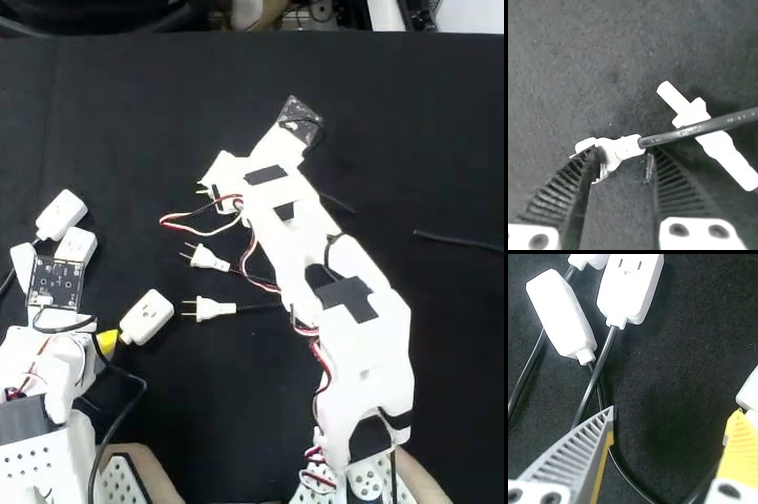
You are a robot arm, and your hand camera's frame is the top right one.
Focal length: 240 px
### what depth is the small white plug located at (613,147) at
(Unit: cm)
12.2 centimeters.

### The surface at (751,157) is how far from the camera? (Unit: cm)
10.5 centimeters.

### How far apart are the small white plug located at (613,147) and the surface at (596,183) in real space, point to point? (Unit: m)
0.031 meters.

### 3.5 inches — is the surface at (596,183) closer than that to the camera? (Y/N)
N.

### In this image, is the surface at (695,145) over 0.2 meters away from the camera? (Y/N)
N.

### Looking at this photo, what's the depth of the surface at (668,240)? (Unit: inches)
2.9 inches.

